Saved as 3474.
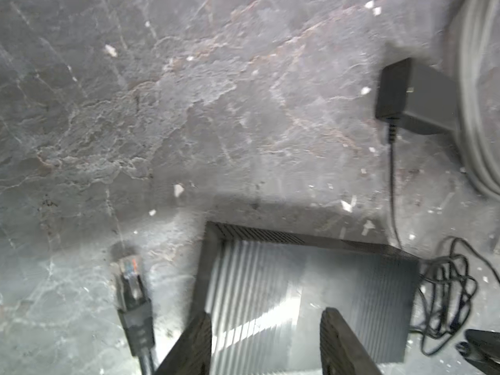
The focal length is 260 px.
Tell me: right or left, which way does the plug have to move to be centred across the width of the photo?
left
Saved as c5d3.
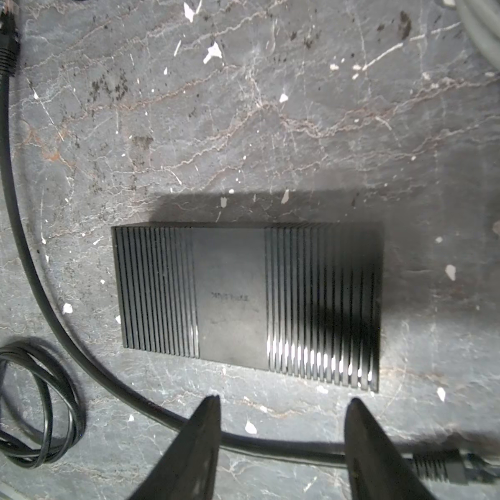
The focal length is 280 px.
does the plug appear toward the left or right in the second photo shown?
left
